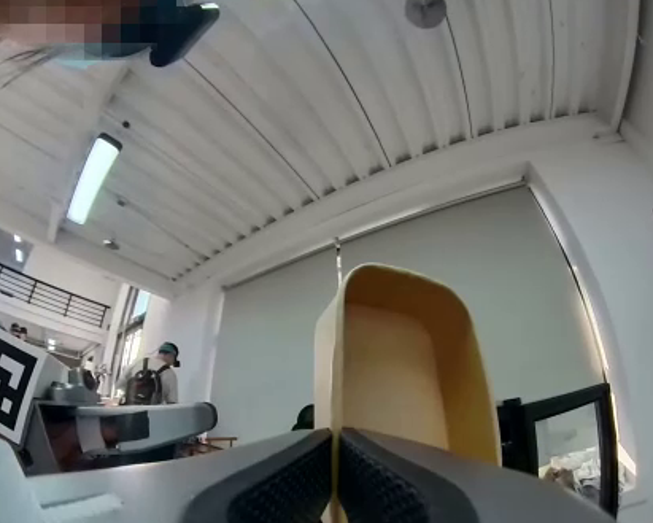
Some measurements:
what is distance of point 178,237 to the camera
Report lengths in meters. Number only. 2.70
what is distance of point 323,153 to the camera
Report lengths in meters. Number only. 1.97
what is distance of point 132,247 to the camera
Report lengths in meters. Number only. 2.74
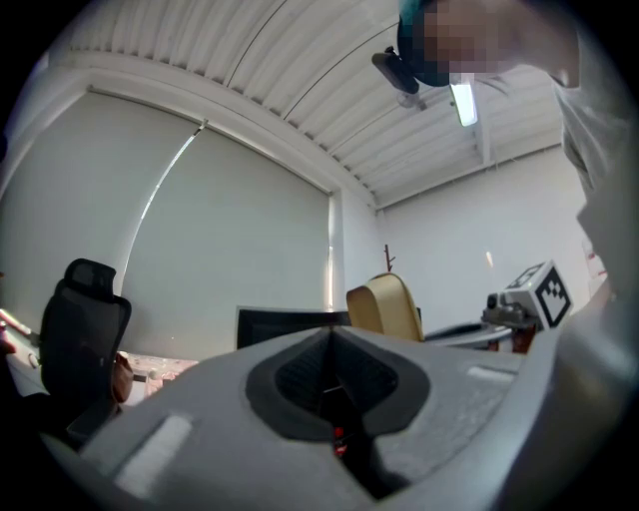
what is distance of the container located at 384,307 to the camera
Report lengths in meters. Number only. 0.16
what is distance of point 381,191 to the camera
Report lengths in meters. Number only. 2.41
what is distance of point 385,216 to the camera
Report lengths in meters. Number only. 2.57
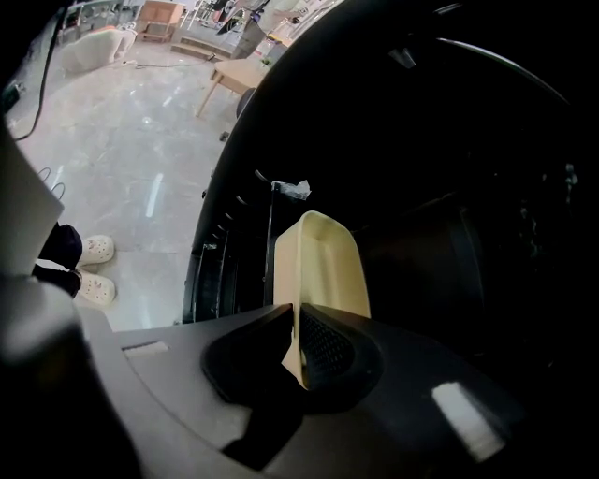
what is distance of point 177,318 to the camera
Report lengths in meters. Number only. 0.47
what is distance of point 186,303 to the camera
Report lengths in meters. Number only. 0.49
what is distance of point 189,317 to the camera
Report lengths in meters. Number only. 0.47
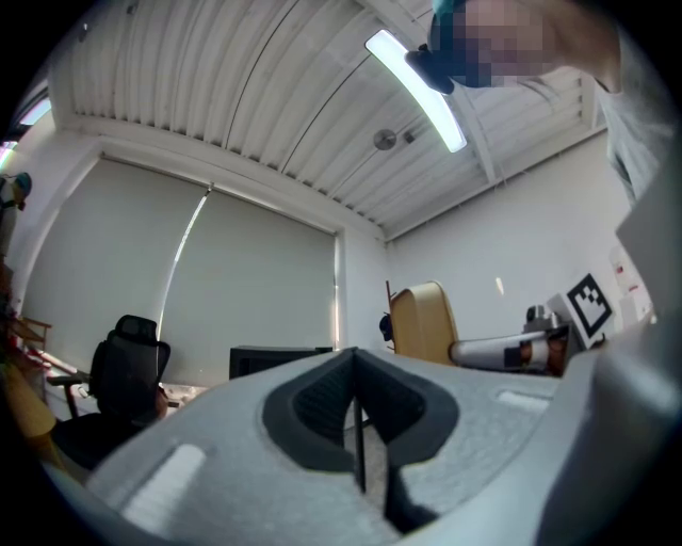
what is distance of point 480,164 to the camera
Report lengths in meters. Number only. 1.52
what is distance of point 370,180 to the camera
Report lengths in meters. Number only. 1.91
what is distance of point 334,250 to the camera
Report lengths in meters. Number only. 2.31
